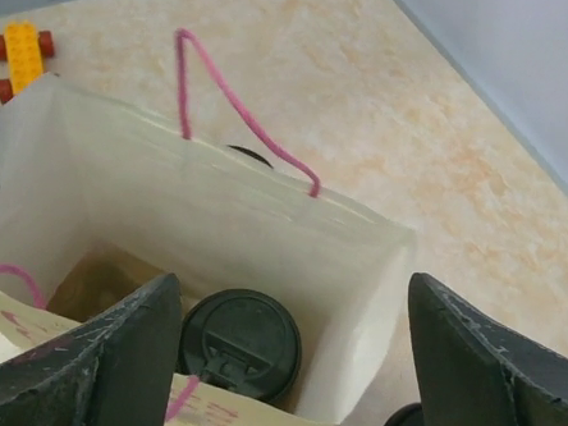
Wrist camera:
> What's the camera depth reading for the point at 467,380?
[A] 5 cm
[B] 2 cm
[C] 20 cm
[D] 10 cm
[D] 10 cm
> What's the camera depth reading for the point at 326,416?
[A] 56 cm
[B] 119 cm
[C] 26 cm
[C] 26 cm
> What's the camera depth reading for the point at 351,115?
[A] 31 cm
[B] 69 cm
[B] 69 cm
